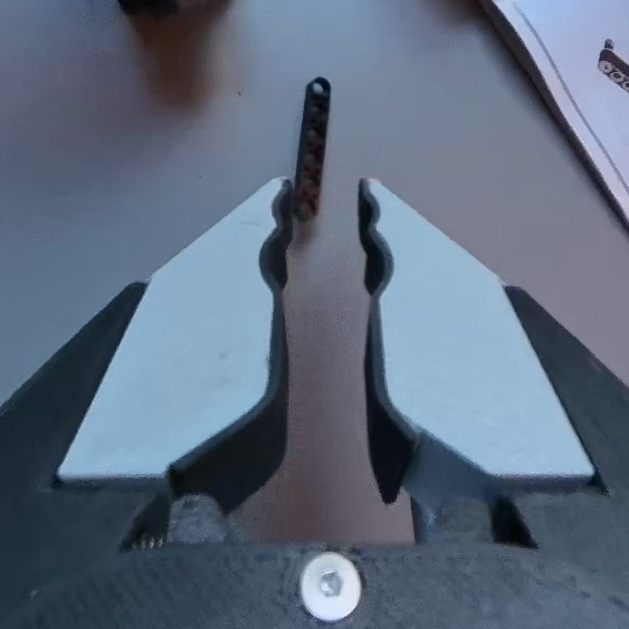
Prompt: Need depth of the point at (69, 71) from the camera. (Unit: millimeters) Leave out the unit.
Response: 159

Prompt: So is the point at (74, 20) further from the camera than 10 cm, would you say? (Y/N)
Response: Y.

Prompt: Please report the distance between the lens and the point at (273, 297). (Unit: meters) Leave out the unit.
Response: 0.094

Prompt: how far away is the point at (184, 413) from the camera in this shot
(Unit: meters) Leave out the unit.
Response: 0.075

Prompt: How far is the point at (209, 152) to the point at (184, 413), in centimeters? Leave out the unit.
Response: 11.1

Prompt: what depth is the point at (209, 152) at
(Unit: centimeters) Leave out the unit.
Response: 16.2

